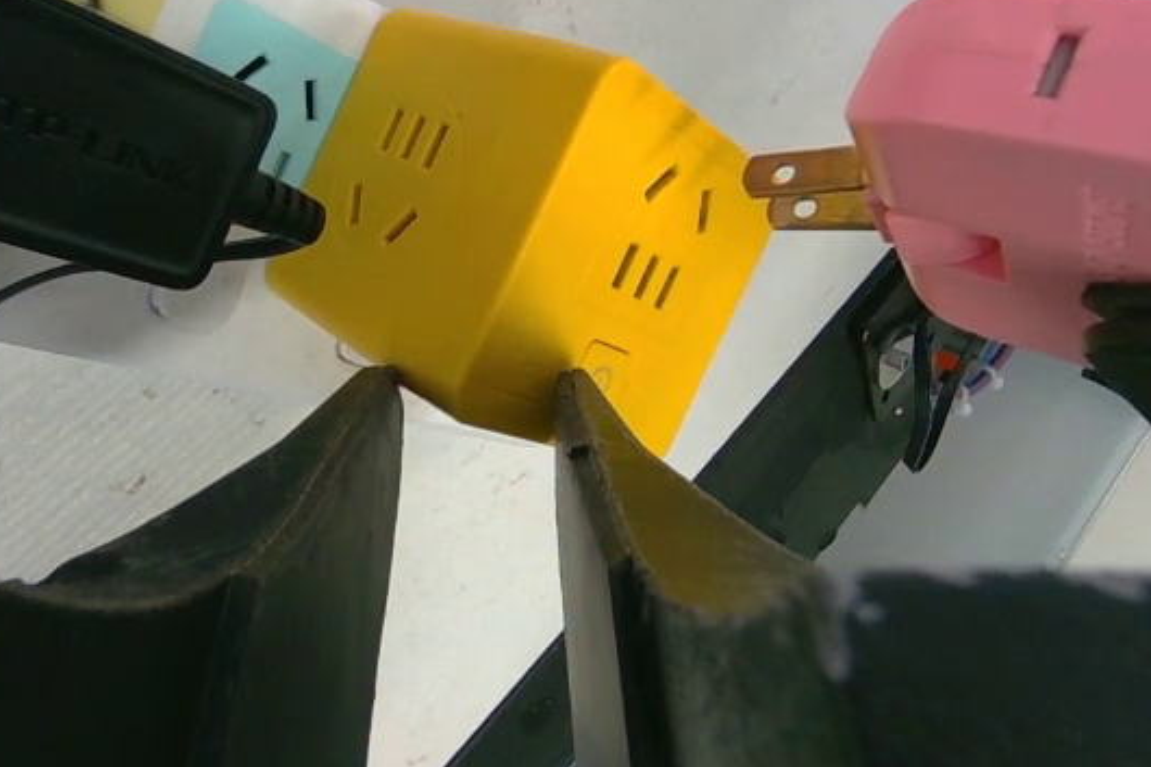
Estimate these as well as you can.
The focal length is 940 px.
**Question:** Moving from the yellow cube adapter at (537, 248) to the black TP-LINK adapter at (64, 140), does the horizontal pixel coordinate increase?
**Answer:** no

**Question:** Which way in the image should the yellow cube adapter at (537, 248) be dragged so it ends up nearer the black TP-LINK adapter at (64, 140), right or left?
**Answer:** left

